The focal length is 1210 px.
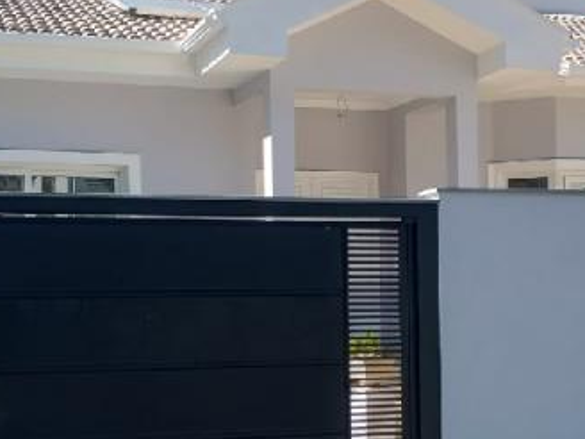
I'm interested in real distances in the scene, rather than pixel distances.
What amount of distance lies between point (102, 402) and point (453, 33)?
6993 mm

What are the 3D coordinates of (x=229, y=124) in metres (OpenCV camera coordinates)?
(-0.72, -1.08, 13.75)

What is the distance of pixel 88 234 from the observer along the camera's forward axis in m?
7.77

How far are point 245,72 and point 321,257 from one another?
191 inches

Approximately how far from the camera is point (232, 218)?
319 inches

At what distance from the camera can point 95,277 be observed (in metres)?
7.77

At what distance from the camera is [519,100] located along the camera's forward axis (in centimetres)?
1494

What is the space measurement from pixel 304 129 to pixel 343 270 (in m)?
6.65

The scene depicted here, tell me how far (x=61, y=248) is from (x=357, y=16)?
6162 millimetres

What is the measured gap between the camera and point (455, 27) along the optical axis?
13.0 meters

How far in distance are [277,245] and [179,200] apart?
760 millimetres

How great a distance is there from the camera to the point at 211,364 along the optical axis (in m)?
7.99

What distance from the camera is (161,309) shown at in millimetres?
7898

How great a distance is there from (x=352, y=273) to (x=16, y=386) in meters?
2.42

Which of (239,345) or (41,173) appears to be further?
(41,173)

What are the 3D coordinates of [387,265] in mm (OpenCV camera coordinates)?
(673, 322, 8510)

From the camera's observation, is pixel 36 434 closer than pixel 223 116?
Yes

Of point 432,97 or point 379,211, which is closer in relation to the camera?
point 379,211

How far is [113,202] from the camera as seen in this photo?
25.4ft

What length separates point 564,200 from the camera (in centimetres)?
891

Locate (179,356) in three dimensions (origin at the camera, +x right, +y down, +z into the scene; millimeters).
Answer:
(-747, 899, 7920)
